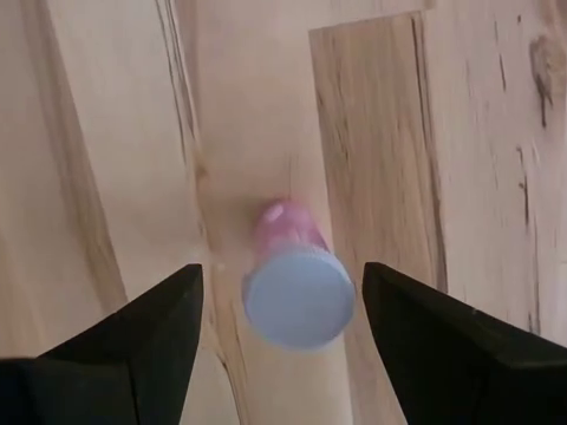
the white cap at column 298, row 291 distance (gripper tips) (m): 0.02
